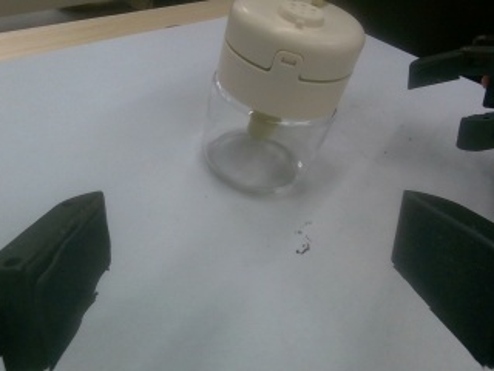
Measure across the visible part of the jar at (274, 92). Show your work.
Real size ≈ 7.6 cm
Opposite edges: (216, 68), (332, 117)
Size in the image = sqrt((332 - 216)^2 + (117 - 68)^2) = 126 px
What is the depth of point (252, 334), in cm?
17.0
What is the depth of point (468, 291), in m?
0.071
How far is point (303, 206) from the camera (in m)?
0.240
